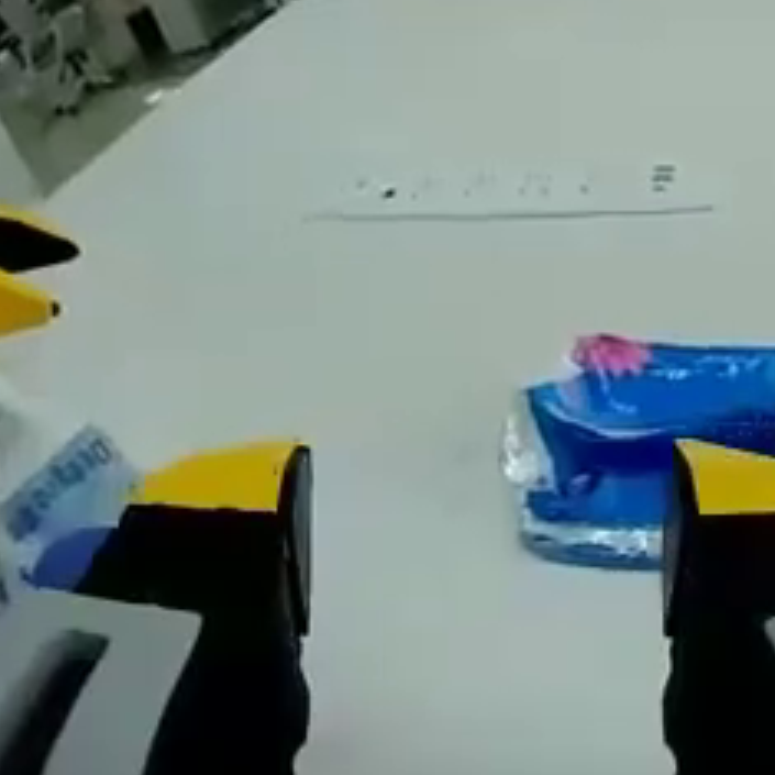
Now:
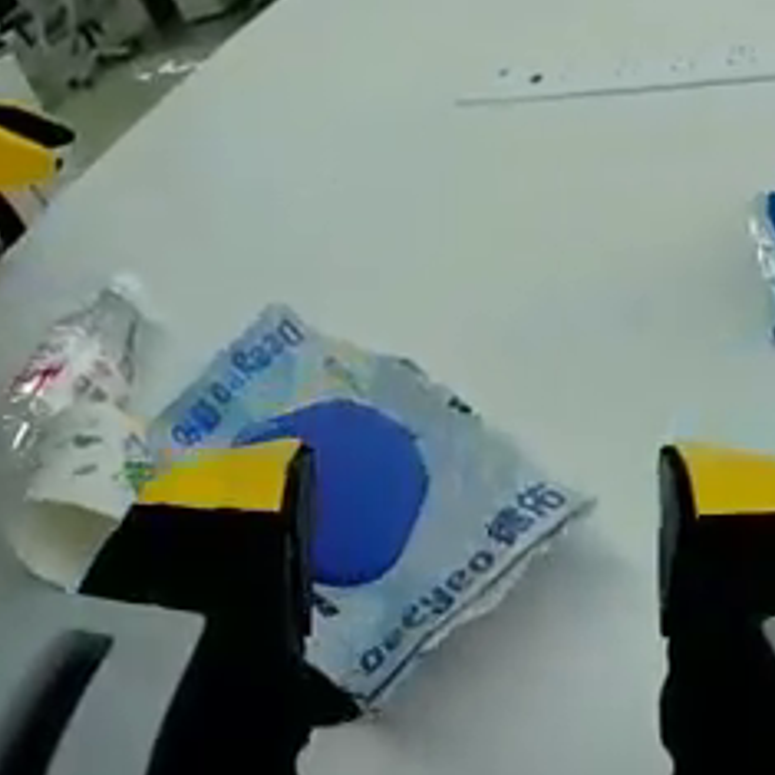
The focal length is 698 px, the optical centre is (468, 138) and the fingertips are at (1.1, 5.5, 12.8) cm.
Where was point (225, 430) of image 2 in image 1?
[45, 532]
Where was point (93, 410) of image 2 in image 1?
out of view
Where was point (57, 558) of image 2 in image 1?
out of view
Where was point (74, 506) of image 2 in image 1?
out of view
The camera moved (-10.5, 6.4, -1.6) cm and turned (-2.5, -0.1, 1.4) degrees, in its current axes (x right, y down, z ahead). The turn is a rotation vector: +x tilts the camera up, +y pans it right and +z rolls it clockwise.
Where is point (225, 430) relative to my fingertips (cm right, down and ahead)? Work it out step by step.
Match in image 1: (45, 532)
Lens distortion: too large to triangulate
Depth by eye ≈ 30.3 cm
Right of the camera ≈ -11.8 cm
Down from the camera ≈ 14.2 cm
From the fingertips = (right, down, depth) − fingertips = (-11.8, 14.2, 30.3) − (1.1, 5.5, 12.8) = (-12.9, 8.7, 17.5) cm
If I closed now, would that point be between the fingertips? no
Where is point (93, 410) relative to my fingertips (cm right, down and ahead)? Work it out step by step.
Match in image 1: out of view, so can't triangulate
Depth by eye ≈ 28.5 cm
Right of the camera ≈ -18.3 cm
Down from the camera ≈ 13.3 cm
From the fingertips = (right, down, depth) − fingertips = (-18.3, 13.3, 28.5) − (1.1, 5.5, 12.8) = (-19.4, 7.8, 15.7) cm
If I closed now, would that point be between the fingertips? no
